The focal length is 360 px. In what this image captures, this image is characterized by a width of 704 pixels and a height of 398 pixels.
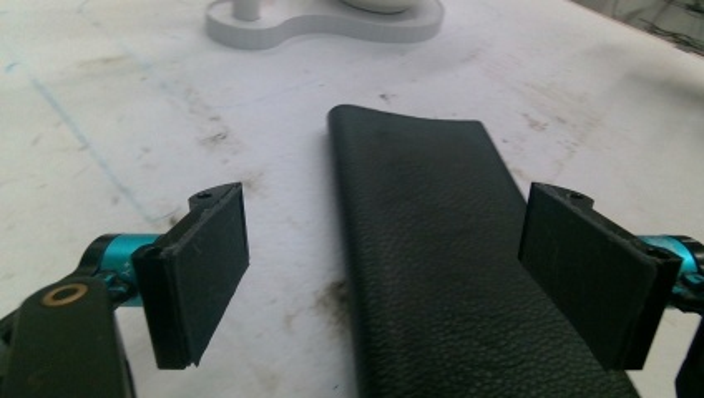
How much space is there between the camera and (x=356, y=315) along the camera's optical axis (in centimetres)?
12.5

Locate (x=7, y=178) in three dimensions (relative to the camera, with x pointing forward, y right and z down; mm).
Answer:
(151, -146, -9)

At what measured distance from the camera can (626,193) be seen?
0.234m

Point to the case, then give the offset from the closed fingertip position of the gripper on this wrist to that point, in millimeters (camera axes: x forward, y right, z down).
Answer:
[440, 249], offset (33, 26, 13)

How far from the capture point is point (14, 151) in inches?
6.35

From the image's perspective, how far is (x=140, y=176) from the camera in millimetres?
166

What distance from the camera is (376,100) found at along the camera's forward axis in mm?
252

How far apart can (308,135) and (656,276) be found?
0.175 m

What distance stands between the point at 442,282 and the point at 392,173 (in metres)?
0.060

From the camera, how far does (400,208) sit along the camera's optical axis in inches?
6.23

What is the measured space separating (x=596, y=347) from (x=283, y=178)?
0.145 metres

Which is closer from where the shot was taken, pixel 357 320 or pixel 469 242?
pixel 357 320

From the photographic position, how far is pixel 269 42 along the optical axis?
272 millimetres

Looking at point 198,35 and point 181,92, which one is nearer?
point 181,92

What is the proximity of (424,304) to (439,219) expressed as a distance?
0.043m

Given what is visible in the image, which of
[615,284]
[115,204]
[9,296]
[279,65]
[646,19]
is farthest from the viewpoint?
[646,19]

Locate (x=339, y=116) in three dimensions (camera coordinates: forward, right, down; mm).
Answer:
(198, -7, -45)

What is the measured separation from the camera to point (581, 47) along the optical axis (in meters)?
0.424
